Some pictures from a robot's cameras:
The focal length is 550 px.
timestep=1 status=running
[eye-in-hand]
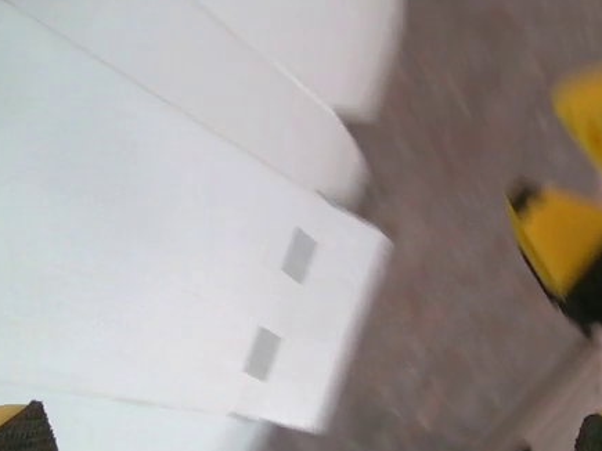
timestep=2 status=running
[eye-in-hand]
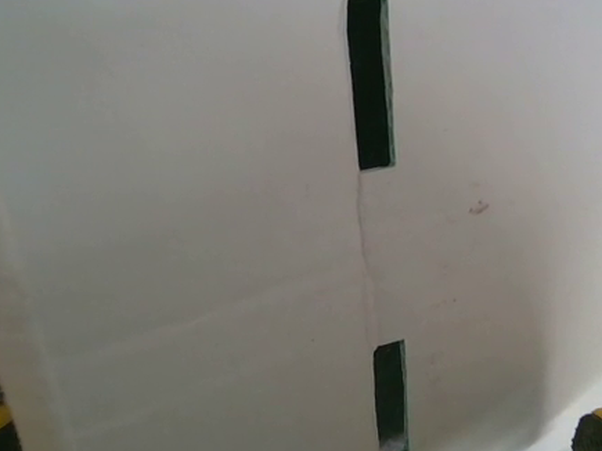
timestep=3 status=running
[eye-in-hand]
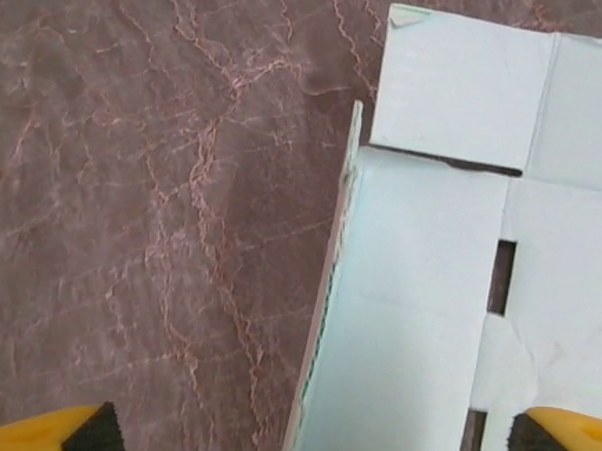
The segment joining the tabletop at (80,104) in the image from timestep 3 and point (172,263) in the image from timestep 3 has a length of seven centimetres.
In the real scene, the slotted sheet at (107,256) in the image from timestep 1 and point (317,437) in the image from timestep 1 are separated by seventeen centimetres, point to point.
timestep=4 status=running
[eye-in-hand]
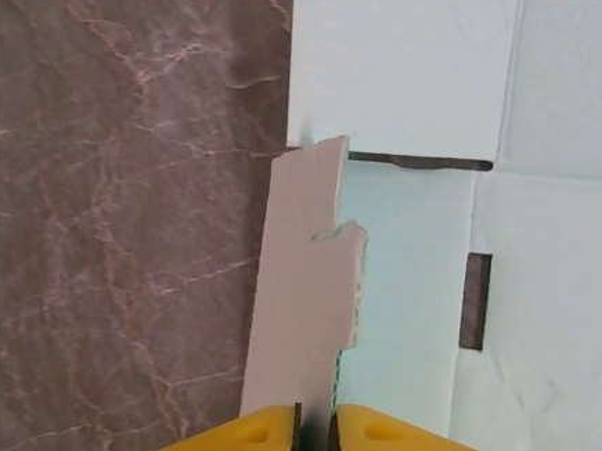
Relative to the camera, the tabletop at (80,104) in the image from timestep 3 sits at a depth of eighteen centimetres.
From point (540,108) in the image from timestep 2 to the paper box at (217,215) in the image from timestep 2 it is five centimetres.
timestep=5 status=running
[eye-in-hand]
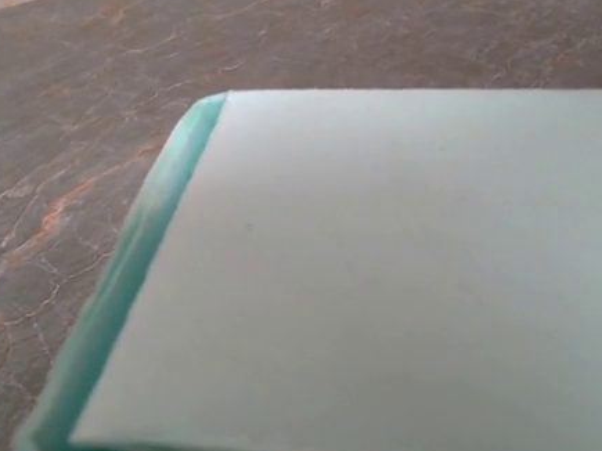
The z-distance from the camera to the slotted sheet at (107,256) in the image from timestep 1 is twenty centimetres.
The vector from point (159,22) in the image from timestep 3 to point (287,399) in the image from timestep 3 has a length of thirteen centimetres.
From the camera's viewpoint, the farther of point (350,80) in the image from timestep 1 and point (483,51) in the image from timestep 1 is point (483,51) in the image from timestep 1.
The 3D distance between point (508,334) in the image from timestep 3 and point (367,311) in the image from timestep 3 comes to four centimetres.
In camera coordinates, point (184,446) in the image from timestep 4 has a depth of seven centimetres.
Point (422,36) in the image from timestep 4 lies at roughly twelve centimetres from the camera.
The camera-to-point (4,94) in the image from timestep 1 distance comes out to eighteen centimetres.
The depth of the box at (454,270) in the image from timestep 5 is six centimetres.
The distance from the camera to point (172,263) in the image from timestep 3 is seventeen centimetres.
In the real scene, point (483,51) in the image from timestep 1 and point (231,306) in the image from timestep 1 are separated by twenty-six centimetres, point to point.
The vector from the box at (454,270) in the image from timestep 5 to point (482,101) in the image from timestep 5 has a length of three centimetres.
